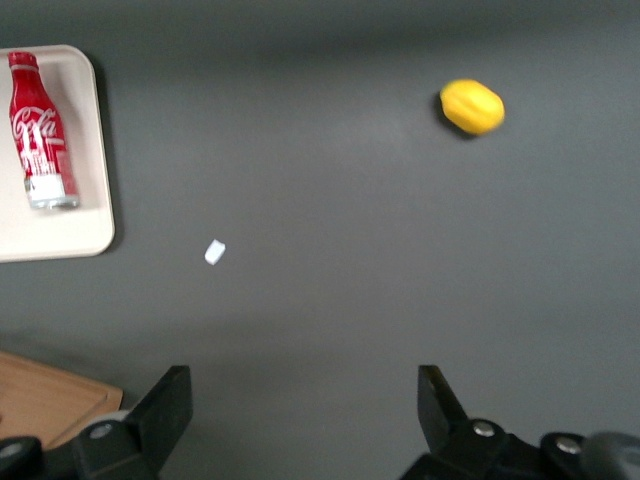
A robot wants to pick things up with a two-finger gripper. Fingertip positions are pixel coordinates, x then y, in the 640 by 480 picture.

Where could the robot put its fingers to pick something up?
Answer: [[439, 88], [494, 130]]

